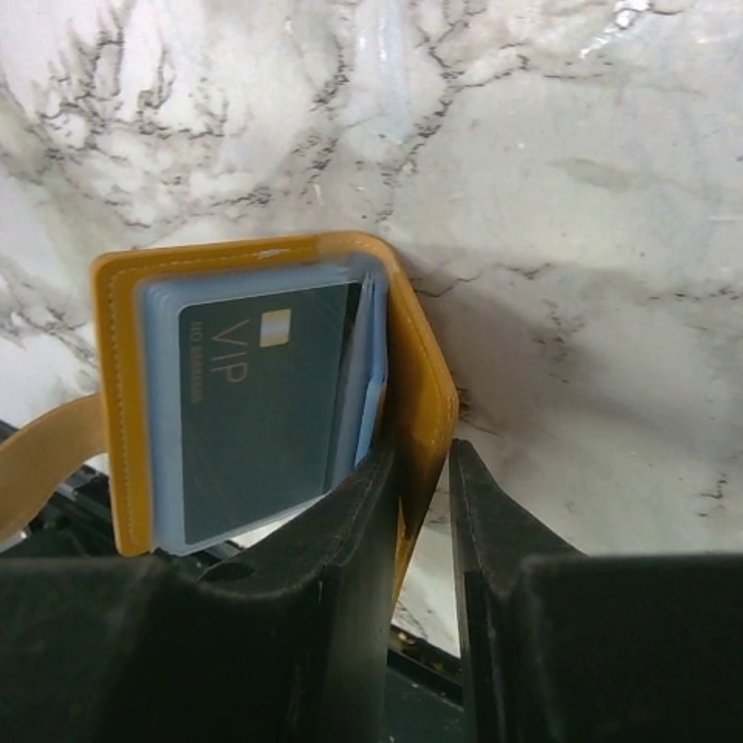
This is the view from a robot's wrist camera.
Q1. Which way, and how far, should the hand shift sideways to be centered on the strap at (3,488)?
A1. Left: 97 mm

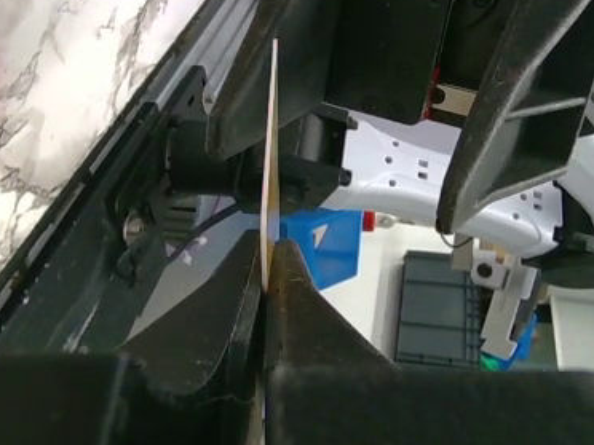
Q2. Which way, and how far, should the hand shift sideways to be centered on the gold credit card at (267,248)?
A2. Right: 2 mm

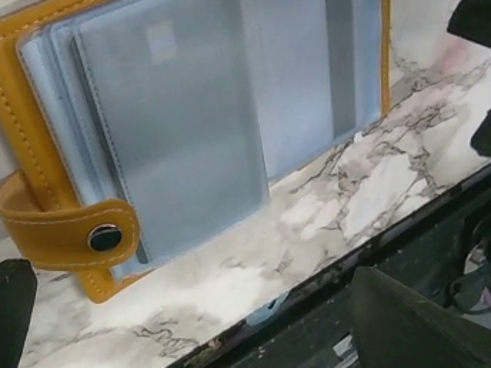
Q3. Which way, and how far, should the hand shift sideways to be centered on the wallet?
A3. Left: 6 mm

